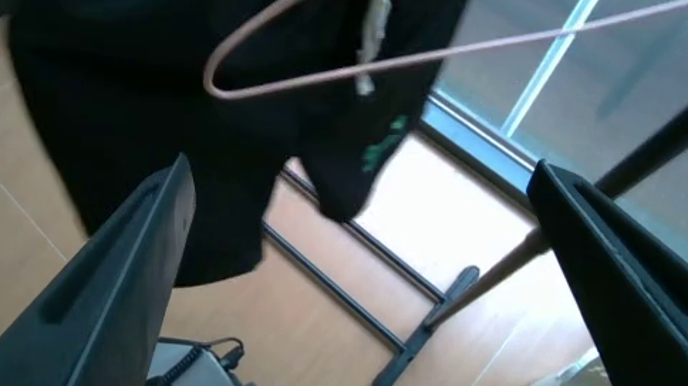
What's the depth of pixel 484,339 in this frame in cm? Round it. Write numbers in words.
one hundred seventeen centimetres
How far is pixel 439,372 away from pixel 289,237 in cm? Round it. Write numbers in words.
fifty-two centimetres
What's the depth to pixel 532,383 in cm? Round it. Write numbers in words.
one hundred thirteen centimetres
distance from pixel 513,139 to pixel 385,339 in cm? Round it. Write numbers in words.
sixty-five centimetres
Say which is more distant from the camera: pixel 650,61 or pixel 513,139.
pixel 513,139
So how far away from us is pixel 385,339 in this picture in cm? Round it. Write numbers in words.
one hundred sixteen centimetres
